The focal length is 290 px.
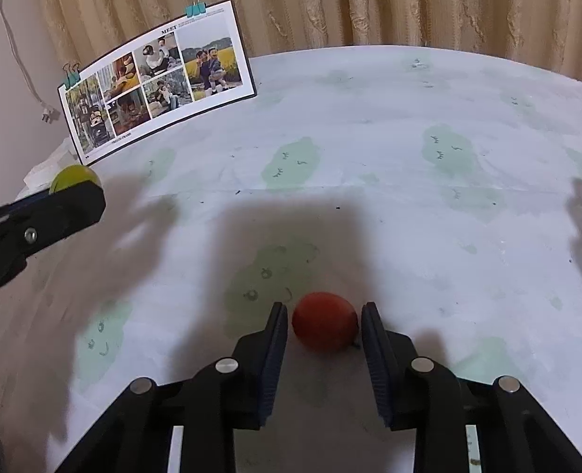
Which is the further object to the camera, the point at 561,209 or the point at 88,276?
the point at 88,276

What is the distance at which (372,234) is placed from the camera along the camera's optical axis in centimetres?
15.7

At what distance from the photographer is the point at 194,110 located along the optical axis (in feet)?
1.133

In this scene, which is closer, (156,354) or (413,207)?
(156,354)

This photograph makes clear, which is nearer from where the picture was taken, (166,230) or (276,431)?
(276,431)

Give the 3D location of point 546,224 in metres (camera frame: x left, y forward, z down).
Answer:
(-0.158, 0.127, -0.008)

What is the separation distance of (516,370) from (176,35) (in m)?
0.455

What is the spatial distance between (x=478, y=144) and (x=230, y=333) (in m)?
0.224

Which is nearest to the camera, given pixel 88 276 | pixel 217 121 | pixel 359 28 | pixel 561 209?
pixel 561 209

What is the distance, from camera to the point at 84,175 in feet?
0.345

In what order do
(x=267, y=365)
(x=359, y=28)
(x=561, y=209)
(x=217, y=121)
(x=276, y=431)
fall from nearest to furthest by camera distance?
1. (x=267, y=365)
2. (x=276, y=431)
3. (x=561, y=209)
4. (x=217, y=121)
5. (x=359, y=28)

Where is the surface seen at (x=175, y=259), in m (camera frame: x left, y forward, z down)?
(0.077, 0.180, 0.015)

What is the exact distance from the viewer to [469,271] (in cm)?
12.6

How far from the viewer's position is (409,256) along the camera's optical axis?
0.142m

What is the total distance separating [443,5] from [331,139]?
637 mm

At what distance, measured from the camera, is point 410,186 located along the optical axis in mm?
175

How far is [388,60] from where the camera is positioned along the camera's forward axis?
331 mm

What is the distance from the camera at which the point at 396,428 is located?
6.0 cm

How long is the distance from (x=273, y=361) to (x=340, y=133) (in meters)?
0.202

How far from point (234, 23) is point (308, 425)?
404 millimetres

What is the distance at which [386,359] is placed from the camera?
2.99 inches

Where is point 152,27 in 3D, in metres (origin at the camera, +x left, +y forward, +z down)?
(0.454, 0.654, -0.646)
